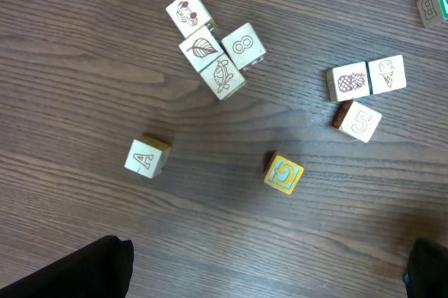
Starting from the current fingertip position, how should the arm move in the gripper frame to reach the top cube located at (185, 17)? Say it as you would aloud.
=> Left by six centimetres, up by seven centimetres, forward by twenty centimetres.
